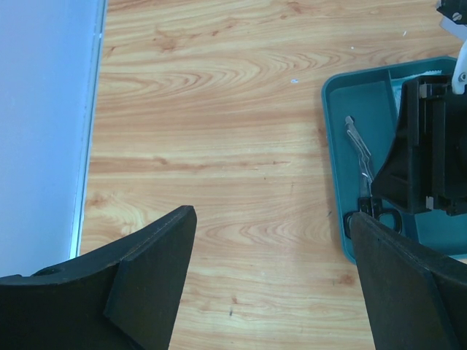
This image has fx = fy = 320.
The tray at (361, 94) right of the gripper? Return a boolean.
True
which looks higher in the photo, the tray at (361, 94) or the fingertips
The tray at (361, 94).
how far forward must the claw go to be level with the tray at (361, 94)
9.5 inches.
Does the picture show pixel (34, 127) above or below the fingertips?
Above.
